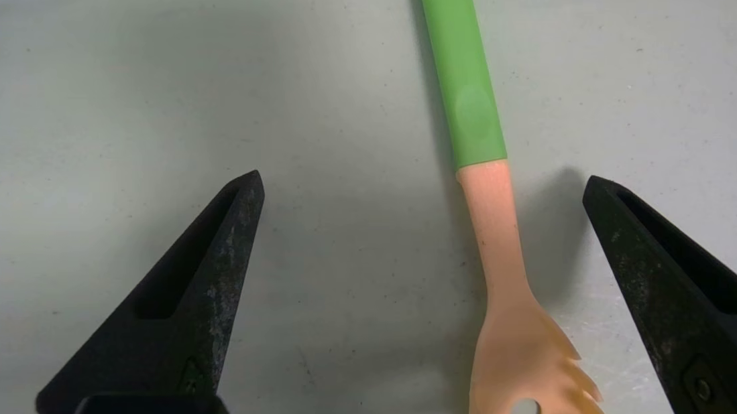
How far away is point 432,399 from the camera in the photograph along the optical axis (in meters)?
0.131

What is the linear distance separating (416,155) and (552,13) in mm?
62

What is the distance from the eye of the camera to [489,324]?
11.8cm

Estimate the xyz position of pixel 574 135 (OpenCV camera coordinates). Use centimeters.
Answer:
(6.4, -2.2, 13.0)

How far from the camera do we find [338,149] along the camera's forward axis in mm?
134

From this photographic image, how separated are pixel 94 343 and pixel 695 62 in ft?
0.557

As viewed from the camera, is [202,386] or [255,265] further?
[255,265]

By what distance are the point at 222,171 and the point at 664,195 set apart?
5.37 inches

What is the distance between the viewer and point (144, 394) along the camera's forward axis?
0.062 metres

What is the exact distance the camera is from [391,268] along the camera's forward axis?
13.2 cm

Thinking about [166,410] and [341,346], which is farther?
[341,346]

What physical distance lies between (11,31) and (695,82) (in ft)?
0.708

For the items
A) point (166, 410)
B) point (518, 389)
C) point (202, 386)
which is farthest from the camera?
point (518, 389)

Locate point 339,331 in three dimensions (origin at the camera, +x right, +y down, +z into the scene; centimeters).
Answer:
(-0.9, 3.8, 13.3)

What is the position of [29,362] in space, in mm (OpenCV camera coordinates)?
(-104, 48, 138)

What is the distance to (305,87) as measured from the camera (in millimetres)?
135

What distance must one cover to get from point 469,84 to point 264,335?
0.314 ft

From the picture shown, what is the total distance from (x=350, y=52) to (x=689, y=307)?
0.358ft

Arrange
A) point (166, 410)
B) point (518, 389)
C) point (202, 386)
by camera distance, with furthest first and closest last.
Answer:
point (518, 389) > point (202, 386) > point (166, 410)

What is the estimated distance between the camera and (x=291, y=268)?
134mm

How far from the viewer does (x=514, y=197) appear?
13.0 cm

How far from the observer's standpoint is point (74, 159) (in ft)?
0.454

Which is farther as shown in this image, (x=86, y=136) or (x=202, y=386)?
(x=86, y=136)
